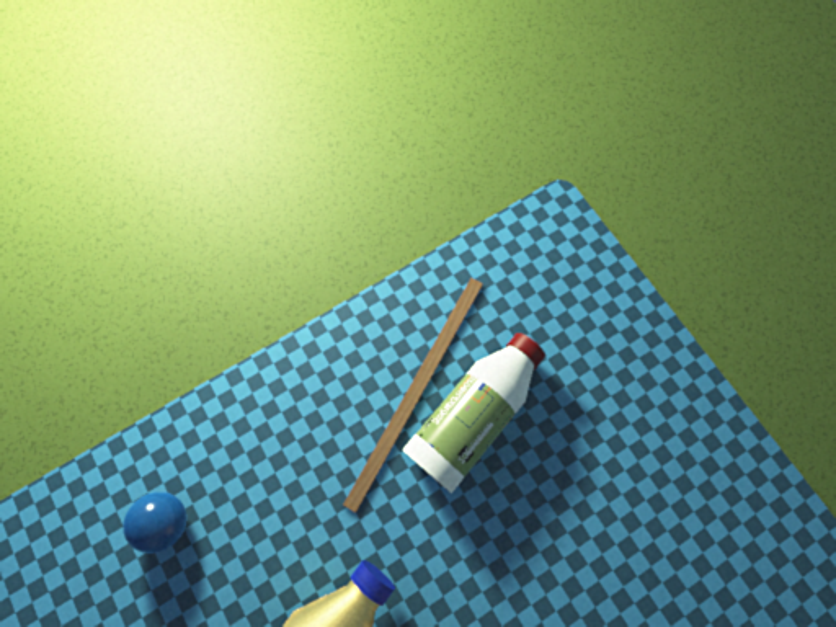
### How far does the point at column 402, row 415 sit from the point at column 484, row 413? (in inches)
3

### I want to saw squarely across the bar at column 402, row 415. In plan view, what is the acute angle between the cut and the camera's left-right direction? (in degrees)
30

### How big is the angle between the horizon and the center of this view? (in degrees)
74

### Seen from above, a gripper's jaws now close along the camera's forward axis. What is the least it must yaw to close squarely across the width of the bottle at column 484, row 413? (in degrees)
49

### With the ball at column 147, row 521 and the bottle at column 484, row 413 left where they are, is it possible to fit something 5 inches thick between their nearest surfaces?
Yes.

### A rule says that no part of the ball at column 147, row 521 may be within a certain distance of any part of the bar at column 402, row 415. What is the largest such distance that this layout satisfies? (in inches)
5

